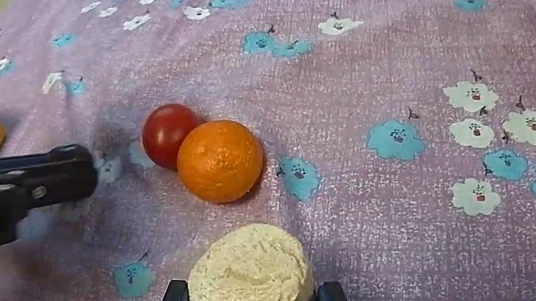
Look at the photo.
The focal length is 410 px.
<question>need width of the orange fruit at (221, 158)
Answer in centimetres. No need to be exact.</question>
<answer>3 centimetres</answer>
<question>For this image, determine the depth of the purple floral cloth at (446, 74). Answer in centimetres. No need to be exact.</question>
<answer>19 centimetres</answer>
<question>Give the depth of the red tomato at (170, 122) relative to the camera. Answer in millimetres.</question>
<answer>182 millimetres</answer>
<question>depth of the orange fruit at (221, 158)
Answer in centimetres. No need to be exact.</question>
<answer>16 centimetres</answer>
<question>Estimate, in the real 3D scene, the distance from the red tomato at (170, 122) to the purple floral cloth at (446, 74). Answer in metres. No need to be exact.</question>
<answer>0.14 metres</answer>
